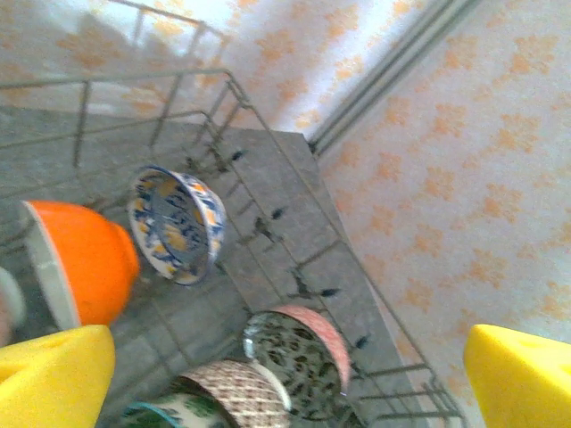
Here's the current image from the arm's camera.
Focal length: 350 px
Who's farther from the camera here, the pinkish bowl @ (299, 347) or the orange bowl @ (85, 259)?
the pinkish bowl
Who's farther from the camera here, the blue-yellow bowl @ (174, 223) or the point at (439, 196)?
the point at (439, 196)
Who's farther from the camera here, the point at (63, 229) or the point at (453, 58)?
the point at (453, 58)
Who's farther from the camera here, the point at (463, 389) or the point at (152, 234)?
the point at (463, 389)
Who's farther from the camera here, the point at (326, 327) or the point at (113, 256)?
the point at (326, 327)
